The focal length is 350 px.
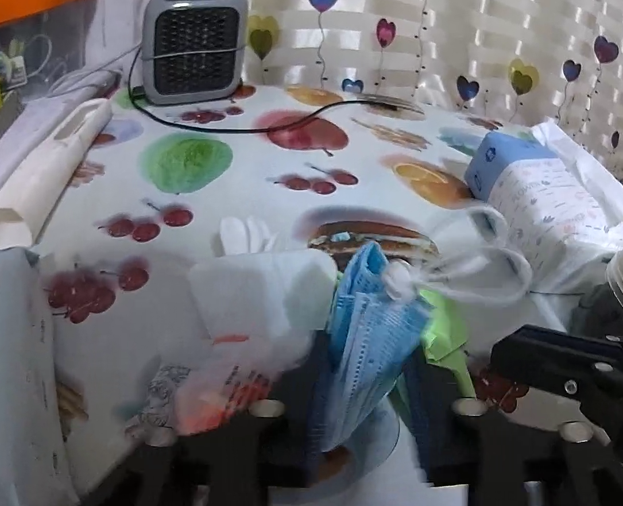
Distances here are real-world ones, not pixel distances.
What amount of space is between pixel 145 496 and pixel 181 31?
38.9cm

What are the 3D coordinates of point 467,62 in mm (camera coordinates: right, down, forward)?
(270, -347, 527)

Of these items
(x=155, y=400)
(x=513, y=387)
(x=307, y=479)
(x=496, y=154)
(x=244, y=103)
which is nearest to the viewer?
(x=307, y=479)

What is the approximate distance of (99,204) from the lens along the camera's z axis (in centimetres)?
23.2

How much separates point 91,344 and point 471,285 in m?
0.235

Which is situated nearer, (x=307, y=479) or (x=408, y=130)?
(x=307, y=479)

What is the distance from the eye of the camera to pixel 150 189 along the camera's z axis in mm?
251

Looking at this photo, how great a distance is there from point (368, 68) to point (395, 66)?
0.055 metres

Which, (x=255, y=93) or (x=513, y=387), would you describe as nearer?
(x=513, y=387)

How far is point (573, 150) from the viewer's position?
23.0cm

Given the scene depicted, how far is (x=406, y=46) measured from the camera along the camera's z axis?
515 millimetres

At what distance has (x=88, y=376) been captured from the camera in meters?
0.146

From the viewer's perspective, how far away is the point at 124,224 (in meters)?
0.222

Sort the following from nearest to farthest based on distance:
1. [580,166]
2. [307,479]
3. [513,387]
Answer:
[307,479] < [513,387] < [580,166]

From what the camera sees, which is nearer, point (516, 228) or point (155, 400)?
point (155, 400)

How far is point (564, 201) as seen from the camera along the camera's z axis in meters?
0.194

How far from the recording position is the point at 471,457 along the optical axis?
2.45 inches

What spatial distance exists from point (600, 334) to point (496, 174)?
149 mm

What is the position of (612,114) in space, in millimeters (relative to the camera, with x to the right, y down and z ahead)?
(716, -343, 577)

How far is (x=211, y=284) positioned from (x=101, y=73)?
53.8cm

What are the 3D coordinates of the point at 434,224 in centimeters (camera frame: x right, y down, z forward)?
(9.4, -2.2, 26.1)

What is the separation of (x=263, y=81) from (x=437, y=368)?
536 mm

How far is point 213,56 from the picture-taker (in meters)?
0.337
